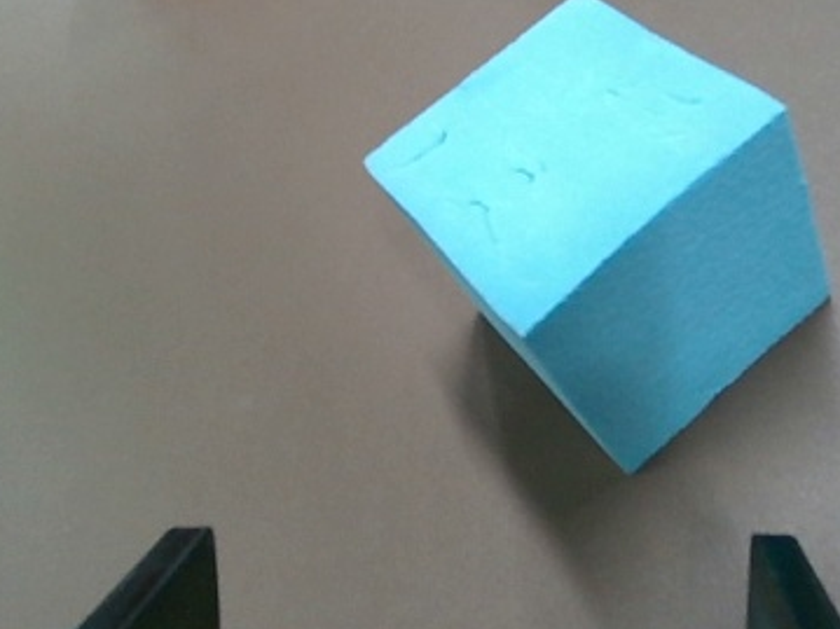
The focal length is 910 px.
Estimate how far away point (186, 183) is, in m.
0.310
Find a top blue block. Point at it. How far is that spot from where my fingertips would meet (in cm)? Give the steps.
Where the fingertips would meet: pixel (491, 553), depth ≈ 16.4 cm
Top blue block: pixel (532, 171), depth ≈ 16.3 cm
Forward = object depth - fingertip depth = 16.3 - 16.4 = -0.1 cm
Right of the fingertips ≈ 0.7 cm
Down from the fingertips ≈ -6.9 cm
Straight-line distance = sqrt(forward^2 + right^2 + down^2) = sqrt((-0.1)^2 + 0.7^2 + (-6.9)^2) = 6.9 cm
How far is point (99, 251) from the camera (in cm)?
30.5
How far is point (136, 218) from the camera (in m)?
0.308
